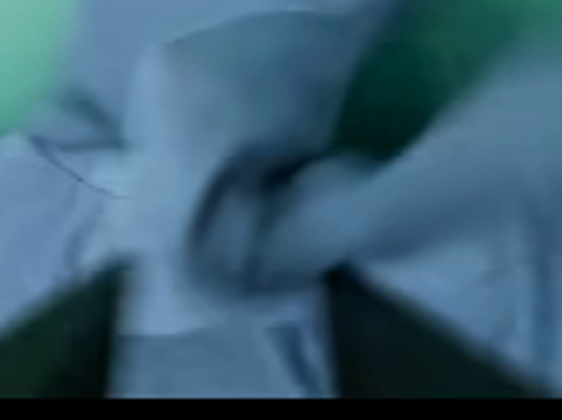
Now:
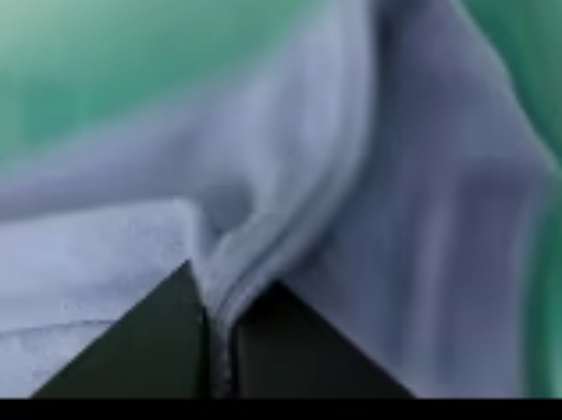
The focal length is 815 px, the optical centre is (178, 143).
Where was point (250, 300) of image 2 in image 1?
on the gripper
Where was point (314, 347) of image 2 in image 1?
on the gripper
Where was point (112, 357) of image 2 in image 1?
on the gripper
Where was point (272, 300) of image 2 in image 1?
on the gripper
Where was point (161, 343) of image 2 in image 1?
on the gripper
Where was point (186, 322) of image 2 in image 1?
on the gripper
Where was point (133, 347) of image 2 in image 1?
on the gripper
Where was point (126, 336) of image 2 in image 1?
on the gripper
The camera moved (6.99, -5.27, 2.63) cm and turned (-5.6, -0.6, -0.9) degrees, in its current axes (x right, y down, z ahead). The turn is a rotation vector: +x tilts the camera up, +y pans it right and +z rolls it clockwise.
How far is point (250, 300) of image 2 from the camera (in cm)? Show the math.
In image 1: it moves with the camera, so can't triangulate
Depth ≈ 13.7 cm
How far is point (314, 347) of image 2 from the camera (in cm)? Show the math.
In image 1: it moves with the camera, so can't triangulate
Depth ≈ 11.8 cm
